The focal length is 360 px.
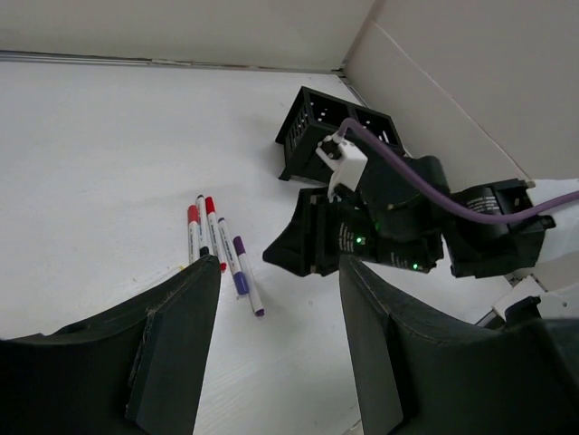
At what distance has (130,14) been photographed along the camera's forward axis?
2.029 feet

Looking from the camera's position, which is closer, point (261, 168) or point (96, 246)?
point (96, 246)

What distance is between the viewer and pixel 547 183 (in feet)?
1.028

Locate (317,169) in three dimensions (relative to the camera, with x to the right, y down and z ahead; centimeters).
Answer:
(4.4, -9.3, 62.8)

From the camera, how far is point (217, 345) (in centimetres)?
42.3

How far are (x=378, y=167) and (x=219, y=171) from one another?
344 millimetres

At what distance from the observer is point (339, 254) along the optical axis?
382 mm

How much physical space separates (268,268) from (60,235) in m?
0.267

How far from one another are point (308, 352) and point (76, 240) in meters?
0.322

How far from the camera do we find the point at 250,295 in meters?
0.476

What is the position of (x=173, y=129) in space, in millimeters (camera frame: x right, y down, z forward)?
(-203, -159, 601)

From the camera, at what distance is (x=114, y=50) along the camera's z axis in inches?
25.71

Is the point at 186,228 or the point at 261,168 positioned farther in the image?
the point at 261,168

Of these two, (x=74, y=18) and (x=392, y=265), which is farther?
(x=74, y=18)

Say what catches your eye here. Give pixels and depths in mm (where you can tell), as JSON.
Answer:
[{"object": "pens", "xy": [215, 237], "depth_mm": 500}, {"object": "black box", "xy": [312, 136]}]

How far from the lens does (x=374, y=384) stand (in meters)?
0.086

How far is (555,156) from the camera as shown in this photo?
68.8cm

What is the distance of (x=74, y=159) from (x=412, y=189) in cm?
45.4
